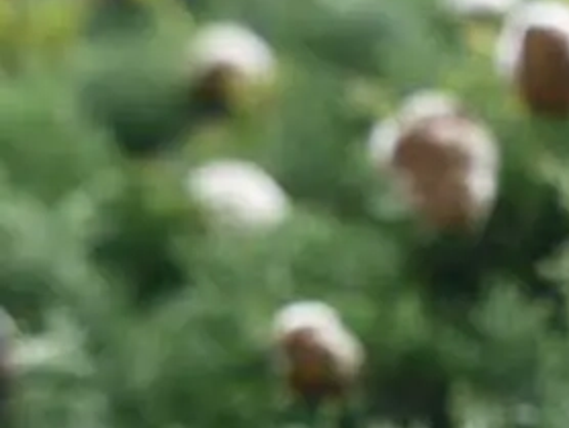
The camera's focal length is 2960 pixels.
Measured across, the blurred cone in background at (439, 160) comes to 0.029 meters.
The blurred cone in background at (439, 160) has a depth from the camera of 0.774 meters.
